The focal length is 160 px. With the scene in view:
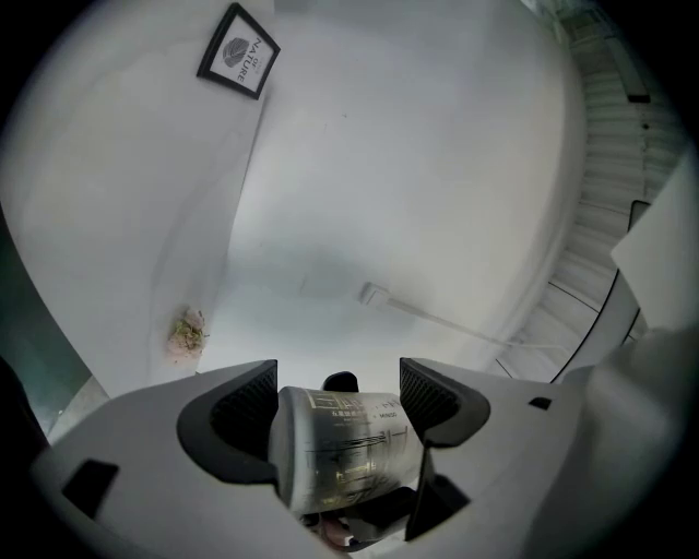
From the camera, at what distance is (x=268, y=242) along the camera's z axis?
1.752 feet

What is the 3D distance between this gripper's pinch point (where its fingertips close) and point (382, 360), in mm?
813

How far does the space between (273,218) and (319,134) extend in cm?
31.1

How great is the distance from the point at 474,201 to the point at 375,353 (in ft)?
2.683

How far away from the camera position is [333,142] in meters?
0.428

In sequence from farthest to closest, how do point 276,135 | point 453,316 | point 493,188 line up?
point 453,316 > point 493,188 > point 276,135

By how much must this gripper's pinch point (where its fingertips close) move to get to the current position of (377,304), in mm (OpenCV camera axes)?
(97, 38, 504)

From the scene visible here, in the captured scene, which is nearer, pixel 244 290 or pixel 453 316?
pixel 244 290

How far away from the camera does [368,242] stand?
22.34 inches

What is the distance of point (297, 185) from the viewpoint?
1.546 ft

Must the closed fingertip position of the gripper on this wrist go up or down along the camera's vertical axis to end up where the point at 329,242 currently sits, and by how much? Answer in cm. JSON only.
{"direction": "up", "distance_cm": 18.2}

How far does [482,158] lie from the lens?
1.513 feet

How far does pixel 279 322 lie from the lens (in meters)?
0.666

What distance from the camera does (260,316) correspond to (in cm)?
64.7

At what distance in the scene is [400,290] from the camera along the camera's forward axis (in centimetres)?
65.3

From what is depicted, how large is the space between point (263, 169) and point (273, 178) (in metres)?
0.046

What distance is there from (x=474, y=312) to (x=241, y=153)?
1179mm

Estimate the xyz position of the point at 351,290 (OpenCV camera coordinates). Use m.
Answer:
(0.006, 0.042, 0.635)

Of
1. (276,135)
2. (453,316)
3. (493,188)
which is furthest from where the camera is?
(453,316)

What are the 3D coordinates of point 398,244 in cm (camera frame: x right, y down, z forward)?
(17.6, -13.1, 57.7)

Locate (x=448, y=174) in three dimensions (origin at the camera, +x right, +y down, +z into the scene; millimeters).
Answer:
(359, -387, 487)

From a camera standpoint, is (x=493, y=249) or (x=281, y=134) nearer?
(x=281, y=134)

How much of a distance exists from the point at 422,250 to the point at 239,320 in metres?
0.823

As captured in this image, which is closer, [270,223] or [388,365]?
[270,223]

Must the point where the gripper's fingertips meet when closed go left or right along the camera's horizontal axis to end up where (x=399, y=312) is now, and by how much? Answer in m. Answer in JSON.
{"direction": "right", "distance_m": 0.208}

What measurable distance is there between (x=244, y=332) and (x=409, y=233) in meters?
0.828

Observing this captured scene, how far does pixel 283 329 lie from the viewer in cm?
68.2
